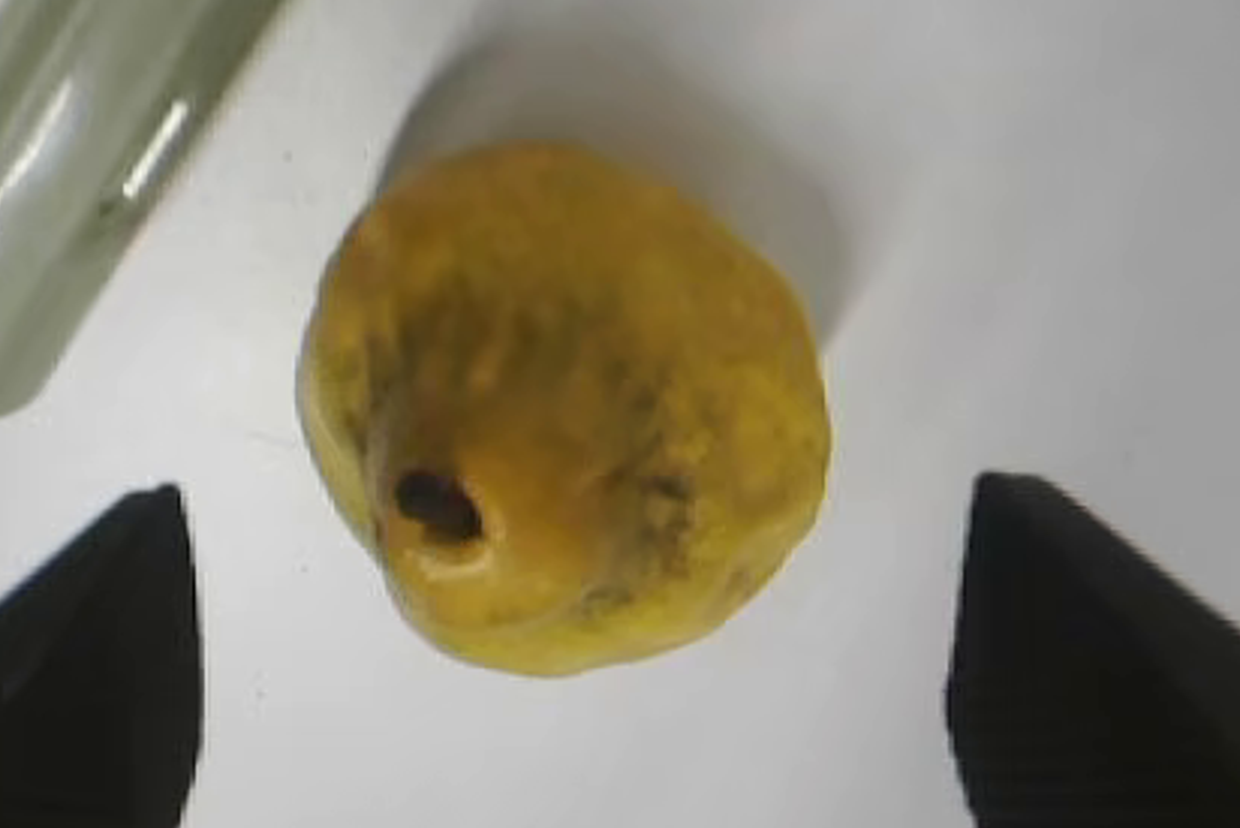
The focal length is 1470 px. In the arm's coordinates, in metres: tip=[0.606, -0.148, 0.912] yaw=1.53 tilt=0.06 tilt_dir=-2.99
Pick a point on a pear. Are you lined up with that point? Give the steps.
Pear: pixel (567, 404)
Where the gripper would land: (569, 290)
Error right in the image ~ -0.001 m
Error up in the image ~ -0.010 m
Image right, in the arm's axes = (cos(yaw), sin(yaw)) = (cos(1.53), sin(1.53)) = (0.041, 0.999)
Image up, in the arm's axes = (-sin(yaw), cos(yaw)) = (-0.999, 0.041)
Move = error right * image right + error up * image up = -0.001 * (0.041, 0.999) + (-0.010) * (-0.999, 0.041) = (0.010, -0.001) m
Target = tip + move = (0.606, -0.148) + (0.010, -0.001) = (0.616, -0.149) m
Length of the move = sqrt(0.010**2 + (-0.001)**2) = 0.010 m
Lined up (within 0.02 m)? 0.010 < 0.02, so yes
